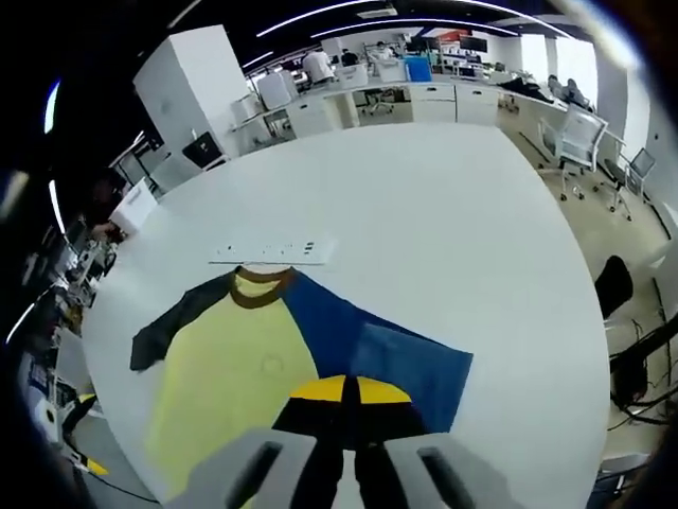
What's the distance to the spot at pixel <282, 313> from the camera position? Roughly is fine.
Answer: 30 cm
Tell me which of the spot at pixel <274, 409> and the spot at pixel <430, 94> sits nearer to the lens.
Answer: the spot at pixel <274, 409>
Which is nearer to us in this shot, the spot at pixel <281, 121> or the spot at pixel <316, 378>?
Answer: the spot at pixel <316, 378>
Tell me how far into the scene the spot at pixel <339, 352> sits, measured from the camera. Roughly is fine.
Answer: 25 cm
